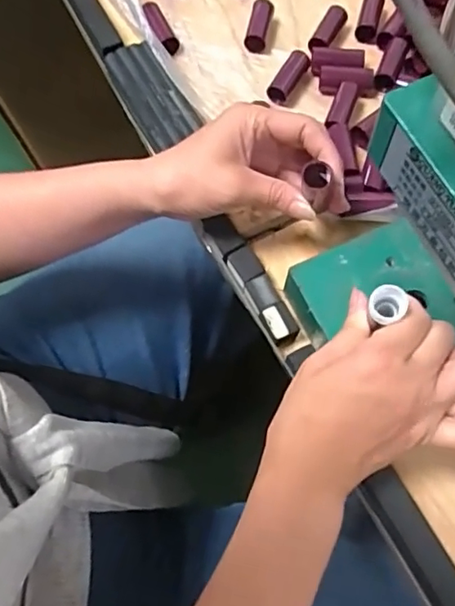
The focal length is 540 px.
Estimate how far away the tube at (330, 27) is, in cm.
49.4
